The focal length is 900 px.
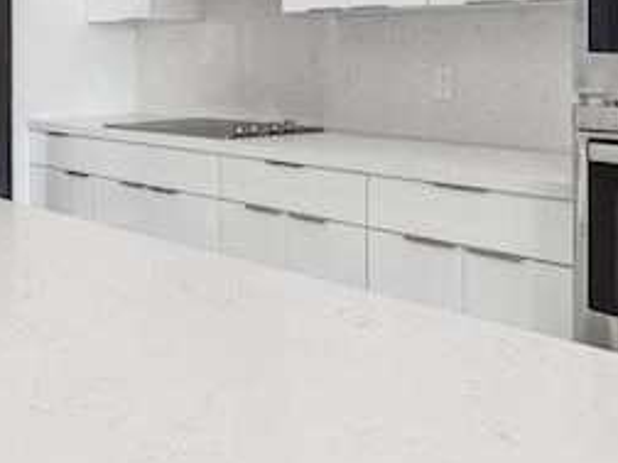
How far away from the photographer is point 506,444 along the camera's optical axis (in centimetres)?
70

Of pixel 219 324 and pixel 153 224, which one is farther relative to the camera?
pixel 153 224

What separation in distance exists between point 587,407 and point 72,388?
1.37ft

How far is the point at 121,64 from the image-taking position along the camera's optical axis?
4107 millimetres

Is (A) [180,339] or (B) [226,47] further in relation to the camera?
(B) [226,47]

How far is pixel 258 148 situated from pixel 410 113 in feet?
1.92

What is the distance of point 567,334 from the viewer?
7.19ft

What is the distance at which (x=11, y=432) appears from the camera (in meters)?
0.67

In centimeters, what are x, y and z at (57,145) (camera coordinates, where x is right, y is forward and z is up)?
(-104, 364, 35)

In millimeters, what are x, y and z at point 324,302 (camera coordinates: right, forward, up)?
(15, 1052, -78)

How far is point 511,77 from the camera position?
9.23 ft

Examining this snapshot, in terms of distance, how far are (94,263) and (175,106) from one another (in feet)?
9.34

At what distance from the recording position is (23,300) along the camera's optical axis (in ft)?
3.38

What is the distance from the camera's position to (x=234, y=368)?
32.6 inches

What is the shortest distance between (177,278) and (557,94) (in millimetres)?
1862

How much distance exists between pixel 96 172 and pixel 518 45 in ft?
5.38

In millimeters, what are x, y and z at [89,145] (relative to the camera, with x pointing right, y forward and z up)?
(-867, 3486, 336)

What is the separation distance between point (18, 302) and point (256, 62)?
8.93ft

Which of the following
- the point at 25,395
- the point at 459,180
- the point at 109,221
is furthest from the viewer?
the point at 109,221

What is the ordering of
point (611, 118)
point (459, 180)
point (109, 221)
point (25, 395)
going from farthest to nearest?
point (109, 221)
point (459, 180)
point (611, 118)
point (25, 395)

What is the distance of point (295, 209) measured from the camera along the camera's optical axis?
8.99ft

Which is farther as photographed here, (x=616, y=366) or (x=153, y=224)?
(x=153, y=224)

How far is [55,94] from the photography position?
3836mm
